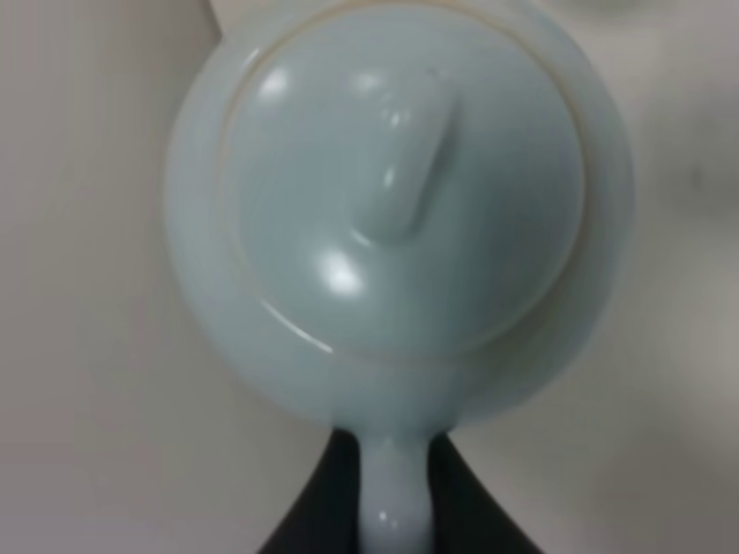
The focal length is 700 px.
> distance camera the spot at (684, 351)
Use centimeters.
About 20.0 centimetres from the camera.
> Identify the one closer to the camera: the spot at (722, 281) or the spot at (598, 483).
The spot at (722, 281) is closer.
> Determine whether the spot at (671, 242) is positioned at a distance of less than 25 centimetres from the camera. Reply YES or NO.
YES
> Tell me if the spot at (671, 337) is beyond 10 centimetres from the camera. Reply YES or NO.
YES
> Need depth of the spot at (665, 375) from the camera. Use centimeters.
Approximately 20.6 centimetres.
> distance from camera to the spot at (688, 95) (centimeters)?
Somewhere near 18.3 centimetres.
